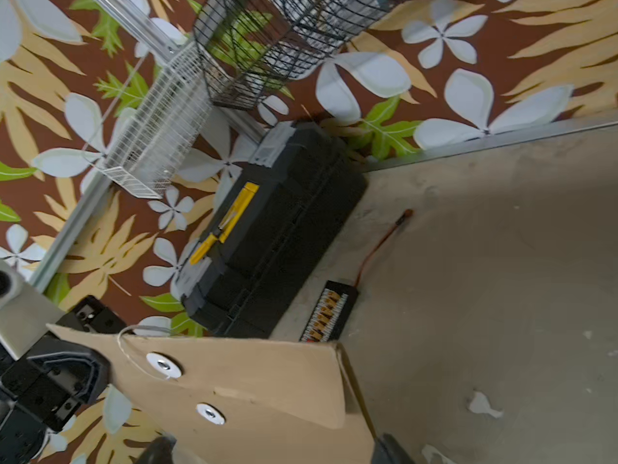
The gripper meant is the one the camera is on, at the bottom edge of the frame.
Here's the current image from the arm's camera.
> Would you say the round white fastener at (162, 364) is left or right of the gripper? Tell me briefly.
Left.
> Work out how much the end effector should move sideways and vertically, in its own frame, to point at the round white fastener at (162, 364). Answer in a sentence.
The gripper should go 6.8 centimeters left and 5.4 centimeters down.
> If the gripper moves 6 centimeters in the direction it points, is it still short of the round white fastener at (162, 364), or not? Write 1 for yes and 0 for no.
1
